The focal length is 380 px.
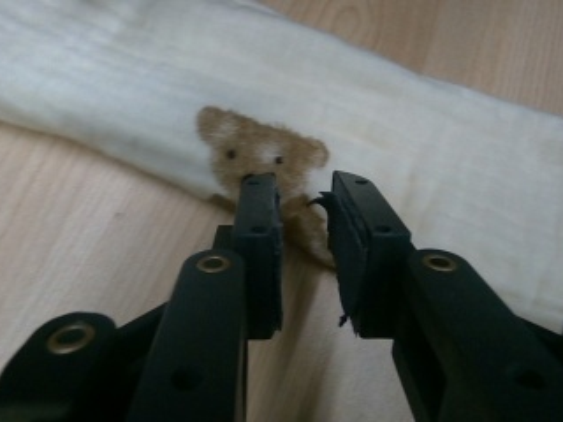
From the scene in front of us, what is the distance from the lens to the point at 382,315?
80mm

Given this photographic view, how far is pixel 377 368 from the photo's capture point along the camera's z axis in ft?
0.368

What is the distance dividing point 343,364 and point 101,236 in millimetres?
83

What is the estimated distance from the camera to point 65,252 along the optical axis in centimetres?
11.4

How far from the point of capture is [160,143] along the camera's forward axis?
0.111 m

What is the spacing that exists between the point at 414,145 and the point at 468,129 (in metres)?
0.029

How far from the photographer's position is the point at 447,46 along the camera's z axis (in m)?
0.154

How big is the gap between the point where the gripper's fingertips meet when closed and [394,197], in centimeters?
3.1

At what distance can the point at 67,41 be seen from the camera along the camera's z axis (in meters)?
0.118

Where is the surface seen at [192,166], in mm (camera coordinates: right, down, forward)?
(-26, -13, 110)

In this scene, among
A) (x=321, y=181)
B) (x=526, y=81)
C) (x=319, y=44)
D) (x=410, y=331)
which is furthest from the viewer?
(x=526, y=81)

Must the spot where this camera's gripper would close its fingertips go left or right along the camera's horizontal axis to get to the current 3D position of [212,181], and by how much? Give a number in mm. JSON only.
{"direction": "left", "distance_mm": 29}

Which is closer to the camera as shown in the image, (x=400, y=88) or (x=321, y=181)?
(x=321, y=181)

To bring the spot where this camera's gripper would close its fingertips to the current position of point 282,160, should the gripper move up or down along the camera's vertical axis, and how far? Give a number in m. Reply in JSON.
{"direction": "up", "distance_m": 0.021}

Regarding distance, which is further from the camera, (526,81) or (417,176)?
(526,81)

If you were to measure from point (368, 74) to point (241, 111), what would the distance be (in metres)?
0.053

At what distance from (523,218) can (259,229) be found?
10.3cm

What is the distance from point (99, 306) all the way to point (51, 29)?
0.089 m

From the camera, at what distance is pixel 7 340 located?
0.346ft

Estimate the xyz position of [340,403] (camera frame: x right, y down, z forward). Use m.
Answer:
(0.017, 0.055, 0.108)

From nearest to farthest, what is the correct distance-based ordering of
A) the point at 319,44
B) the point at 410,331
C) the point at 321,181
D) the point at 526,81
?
the point at 410,331 → the point at 321,181 → the point at 319,44 → the point at 526,81

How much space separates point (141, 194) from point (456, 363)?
0.332ft

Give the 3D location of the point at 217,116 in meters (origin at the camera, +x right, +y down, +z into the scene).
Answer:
(-0.019, -0.028, 0.111)

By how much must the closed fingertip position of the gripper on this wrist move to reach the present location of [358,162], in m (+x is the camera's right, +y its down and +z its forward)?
(0.015, -0.021, 0.006)

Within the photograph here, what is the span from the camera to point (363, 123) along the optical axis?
12.4 cm

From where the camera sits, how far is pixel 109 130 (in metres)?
0.120

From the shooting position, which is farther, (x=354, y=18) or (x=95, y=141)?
(x=354, y=18)
